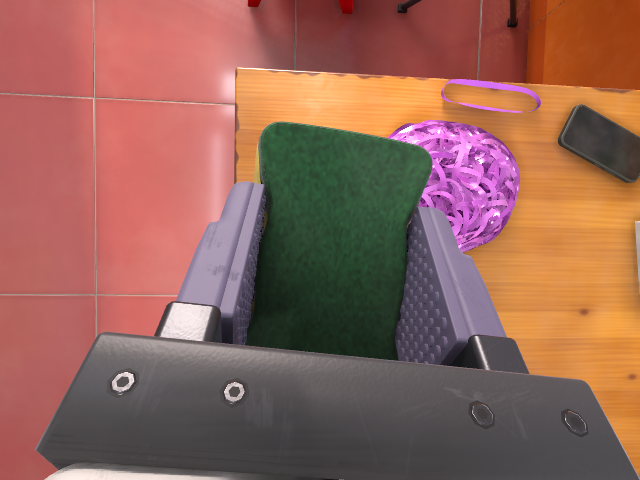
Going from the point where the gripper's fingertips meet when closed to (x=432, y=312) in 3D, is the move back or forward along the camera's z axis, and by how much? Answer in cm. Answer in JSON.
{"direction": "back", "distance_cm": 3.3}

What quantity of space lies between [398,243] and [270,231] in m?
0.043

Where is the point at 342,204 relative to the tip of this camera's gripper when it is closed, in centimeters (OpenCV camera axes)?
(0.3, -1.1, -1.0)

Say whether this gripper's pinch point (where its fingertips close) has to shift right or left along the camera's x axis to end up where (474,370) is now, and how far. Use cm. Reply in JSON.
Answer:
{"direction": "right", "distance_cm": 2.5}

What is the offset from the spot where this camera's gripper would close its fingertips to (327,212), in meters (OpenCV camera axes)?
(-0.002, -0.008, -0.011)

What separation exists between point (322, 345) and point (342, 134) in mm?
72

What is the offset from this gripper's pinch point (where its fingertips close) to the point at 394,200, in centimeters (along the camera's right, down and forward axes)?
(2.1, -1.2, -1.1)

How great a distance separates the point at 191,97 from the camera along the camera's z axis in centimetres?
110.6

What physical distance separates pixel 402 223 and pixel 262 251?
4.7 cm

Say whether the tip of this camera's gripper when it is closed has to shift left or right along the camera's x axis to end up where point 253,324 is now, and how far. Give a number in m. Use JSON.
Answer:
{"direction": "left", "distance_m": 0.026}

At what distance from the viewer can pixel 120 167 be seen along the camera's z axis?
1.099 metres

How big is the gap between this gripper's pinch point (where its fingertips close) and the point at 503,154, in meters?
0.497

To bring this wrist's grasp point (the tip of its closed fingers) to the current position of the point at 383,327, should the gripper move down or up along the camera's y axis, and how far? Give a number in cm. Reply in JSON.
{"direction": "down", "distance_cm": 3.1}

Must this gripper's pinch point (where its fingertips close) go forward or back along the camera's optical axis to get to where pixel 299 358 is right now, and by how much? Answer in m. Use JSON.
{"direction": "back", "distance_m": 0.066}

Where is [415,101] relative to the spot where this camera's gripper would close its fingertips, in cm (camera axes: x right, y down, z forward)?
(14.7, -21.9, 43.7)

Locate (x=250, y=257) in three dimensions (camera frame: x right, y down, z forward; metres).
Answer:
(-0.018, 0.005, 0.093)

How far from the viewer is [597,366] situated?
61.8 centimetres

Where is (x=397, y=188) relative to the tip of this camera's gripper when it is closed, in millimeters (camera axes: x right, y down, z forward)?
(22, -16, -11)

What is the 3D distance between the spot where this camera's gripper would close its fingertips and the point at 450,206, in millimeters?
449

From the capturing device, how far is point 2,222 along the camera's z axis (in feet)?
3.541
